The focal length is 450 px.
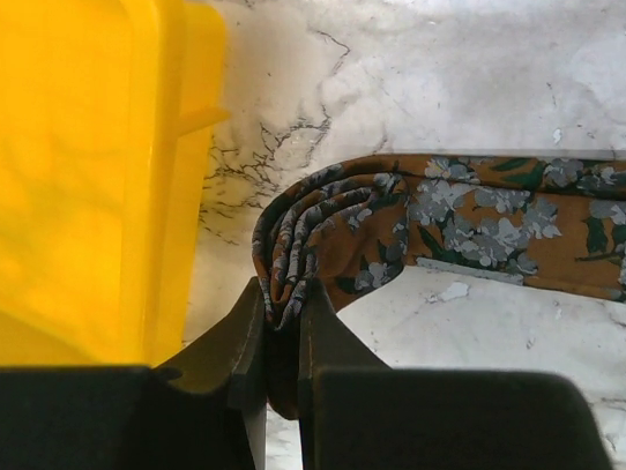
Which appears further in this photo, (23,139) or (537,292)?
(23,139)

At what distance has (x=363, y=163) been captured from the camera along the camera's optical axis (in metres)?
0.170

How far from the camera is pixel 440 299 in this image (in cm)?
19.5

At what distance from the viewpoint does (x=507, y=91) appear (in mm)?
154

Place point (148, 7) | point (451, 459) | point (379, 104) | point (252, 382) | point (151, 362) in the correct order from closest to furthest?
1. point (451, 459)
2. point (252, 382)
3. point (148, 7)
4. point (379, 104)
5. point (151, 362)

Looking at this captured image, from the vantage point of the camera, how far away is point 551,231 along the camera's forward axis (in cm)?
15.6

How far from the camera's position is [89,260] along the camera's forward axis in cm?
25.3

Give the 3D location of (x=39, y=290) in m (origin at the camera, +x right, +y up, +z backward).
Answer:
(-0.170, -0.035, -0.279)

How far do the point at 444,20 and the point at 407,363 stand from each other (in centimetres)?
14.7

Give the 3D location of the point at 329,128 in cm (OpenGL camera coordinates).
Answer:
(0.7, 4.2, -18.0)

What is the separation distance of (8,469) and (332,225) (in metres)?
0.119

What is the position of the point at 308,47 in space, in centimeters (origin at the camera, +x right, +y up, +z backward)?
(-0.2, 7.1, -17.0)

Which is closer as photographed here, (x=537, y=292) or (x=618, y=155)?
(x=618, y=155)

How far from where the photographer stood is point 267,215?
0.494 feet

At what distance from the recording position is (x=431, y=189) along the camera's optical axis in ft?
0.547

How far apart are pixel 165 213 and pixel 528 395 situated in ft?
0.458

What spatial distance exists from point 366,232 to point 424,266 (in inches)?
1.55

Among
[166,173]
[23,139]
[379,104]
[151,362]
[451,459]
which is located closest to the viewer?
[451,459]

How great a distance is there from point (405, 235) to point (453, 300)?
4.3 centimetres

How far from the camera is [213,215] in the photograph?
216mm

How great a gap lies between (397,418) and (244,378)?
43 mm

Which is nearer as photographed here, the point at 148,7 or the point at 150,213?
the point at 148,7

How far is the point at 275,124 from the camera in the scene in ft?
0.612
